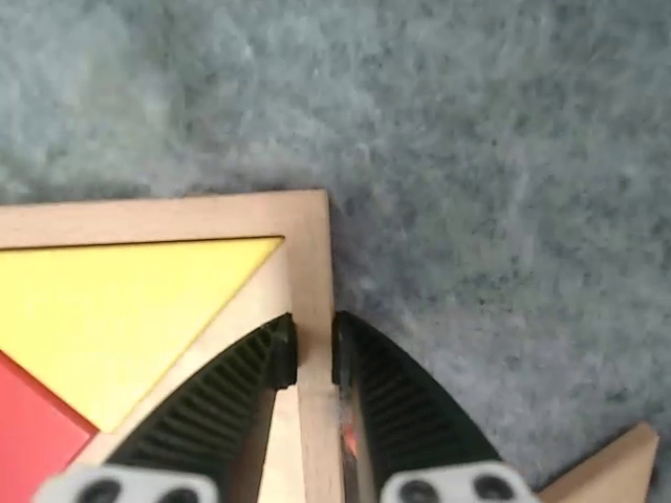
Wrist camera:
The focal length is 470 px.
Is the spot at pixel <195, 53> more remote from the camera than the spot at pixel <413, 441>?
Yep

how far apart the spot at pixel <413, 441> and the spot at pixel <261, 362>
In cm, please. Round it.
4

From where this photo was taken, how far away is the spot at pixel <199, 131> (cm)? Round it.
11

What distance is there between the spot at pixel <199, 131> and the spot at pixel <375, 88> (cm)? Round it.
4

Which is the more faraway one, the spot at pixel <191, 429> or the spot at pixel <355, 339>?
spot at pixel <355, 339>

